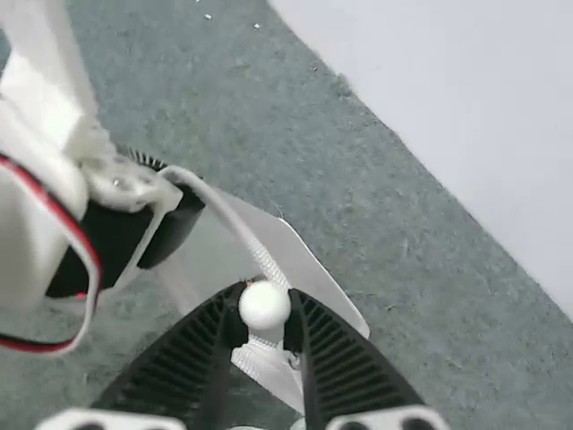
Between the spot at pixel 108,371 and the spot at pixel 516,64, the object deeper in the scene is the spot at pixel 516,64.
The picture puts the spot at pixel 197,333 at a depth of 10 centimetres.
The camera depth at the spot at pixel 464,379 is 33 centimetres.
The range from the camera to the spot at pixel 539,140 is 37 centimetres.
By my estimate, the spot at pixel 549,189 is 38 centimetres from the camera.
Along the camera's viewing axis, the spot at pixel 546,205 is 39 centimetres out.
